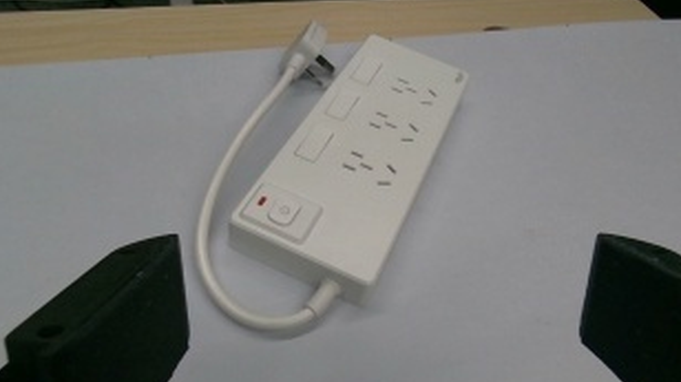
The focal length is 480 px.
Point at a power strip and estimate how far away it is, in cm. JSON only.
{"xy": [319, 215], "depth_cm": 26.8}
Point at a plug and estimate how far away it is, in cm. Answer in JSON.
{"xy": [304, 60], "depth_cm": 34.6}
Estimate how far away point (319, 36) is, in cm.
35.1
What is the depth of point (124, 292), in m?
0.076
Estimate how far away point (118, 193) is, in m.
0.283
